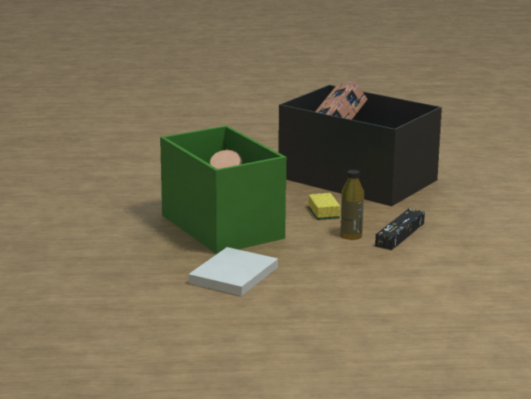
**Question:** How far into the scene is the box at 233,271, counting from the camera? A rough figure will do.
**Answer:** From the viewpoint of this photo, the box at 233,271 is 2.9m away.

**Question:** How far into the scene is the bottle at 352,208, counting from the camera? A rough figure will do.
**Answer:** From the viewpoint of this photo, the bottle at 352,208 is 3.1m away.

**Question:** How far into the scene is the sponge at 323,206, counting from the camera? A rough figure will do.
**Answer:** From the viewpoint of this photo, the sponge at 323,206 is 3.3m away.

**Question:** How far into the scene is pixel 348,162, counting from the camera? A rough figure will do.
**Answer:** From the viewpoint of this photo, pixel 348,162 is 3.4m away.

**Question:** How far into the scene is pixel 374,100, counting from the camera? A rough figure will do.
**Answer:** From the viewpoint of this photo, pixel 374,100 is 3.6m away.

